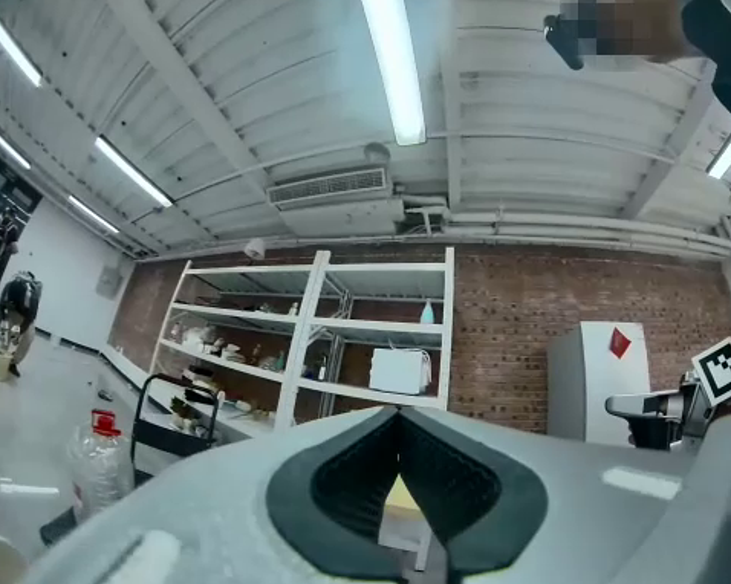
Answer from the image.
**Question:** camera distance: the spot at column 563, row 352 less than the spot at column 323, row 155?
A. No
B. Yes
**Answer:** B.

**Question:** Is the spot at column 210, row 300 more remote from the camera than the spot at column 315, row 155?
A. Yes
B. No
**Answer:** A.

**Question:** From the camera, how far is the spot at column 317, row 211?
A. 2.2 m
B. 1.3 m
**Answer:** A.

